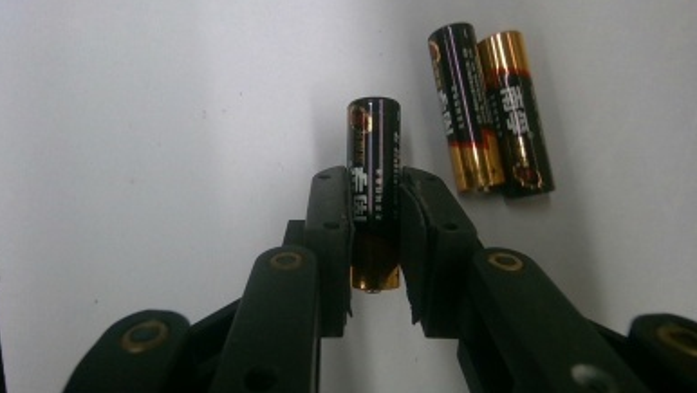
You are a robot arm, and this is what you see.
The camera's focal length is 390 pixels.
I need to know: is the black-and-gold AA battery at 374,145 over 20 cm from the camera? No.
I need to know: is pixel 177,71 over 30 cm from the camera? No.
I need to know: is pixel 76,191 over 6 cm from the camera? Yes.
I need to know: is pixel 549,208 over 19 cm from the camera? No.
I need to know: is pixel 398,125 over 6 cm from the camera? Yes.
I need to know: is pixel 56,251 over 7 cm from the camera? Yes.
